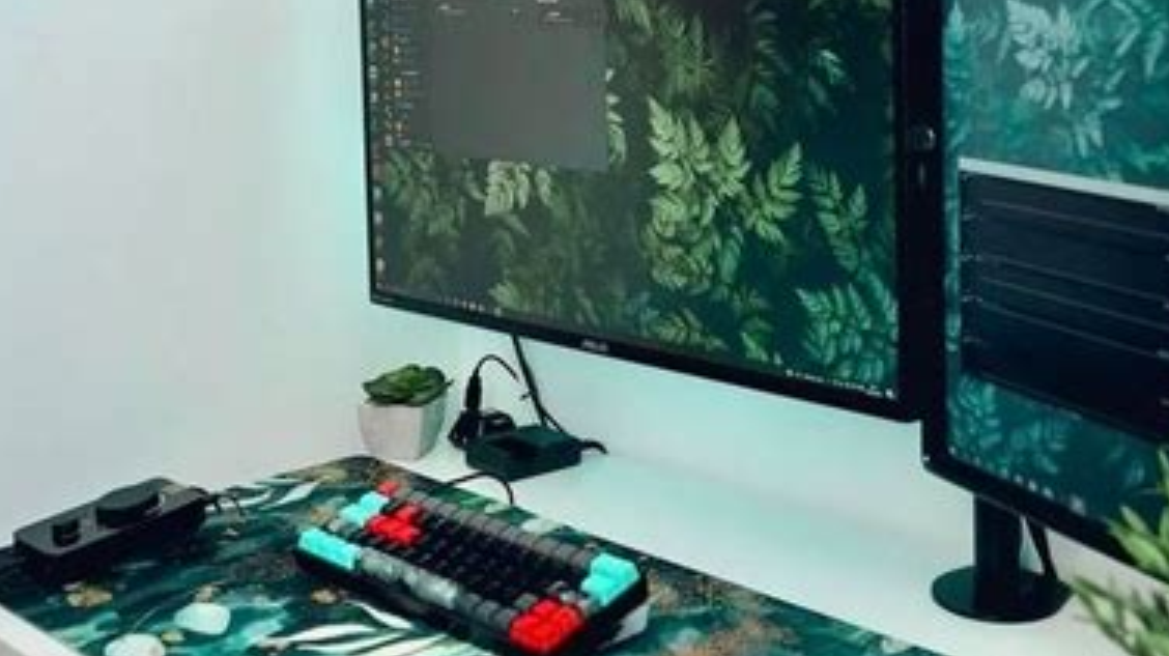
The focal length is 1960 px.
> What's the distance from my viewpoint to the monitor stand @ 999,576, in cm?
144.4 centimeters
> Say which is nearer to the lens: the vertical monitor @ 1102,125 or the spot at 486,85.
the vertical monitor @ 1102,125
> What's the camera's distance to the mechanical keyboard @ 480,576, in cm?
141.8 centimeters
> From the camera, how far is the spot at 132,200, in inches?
67.7 inches
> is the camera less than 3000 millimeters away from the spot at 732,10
yes
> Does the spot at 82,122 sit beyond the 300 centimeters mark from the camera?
no
